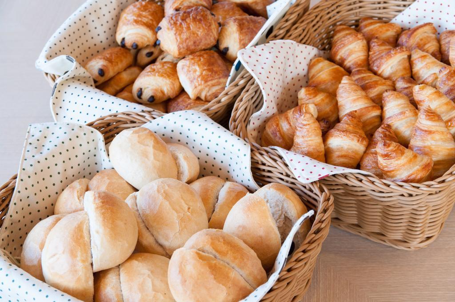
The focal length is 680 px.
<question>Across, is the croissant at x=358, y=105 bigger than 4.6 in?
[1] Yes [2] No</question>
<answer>2</answer>
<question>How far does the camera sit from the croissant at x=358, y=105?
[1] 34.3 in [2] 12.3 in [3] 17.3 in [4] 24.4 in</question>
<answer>1</answer>
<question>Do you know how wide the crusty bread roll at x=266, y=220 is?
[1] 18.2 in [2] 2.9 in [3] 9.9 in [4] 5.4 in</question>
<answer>2</answer>
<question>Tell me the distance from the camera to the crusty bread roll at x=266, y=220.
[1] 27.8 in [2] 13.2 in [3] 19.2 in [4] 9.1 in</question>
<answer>1</answer>
